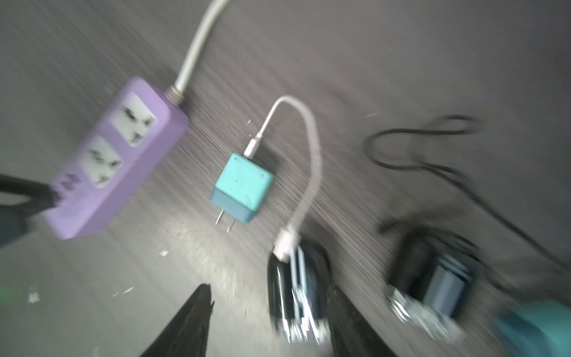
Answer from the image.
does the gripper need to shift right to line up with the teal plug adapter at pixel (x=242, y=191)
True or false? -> false
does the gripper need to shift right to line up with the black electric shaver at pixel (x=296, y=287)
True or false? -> true
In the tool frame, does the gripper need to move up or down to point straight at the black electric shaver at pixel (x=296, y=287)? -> down
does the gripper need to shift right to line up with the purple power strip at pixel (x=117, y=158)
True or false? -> false
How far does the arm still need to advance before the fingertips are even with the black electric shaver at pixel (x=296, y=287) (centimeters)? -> about 4.0 cm
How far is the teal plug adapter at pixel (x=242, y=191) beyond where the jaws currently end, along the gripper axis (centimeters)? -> about 7.7 cm
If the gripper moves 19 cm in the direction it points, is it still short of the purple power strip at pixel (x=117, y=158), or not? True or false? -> false
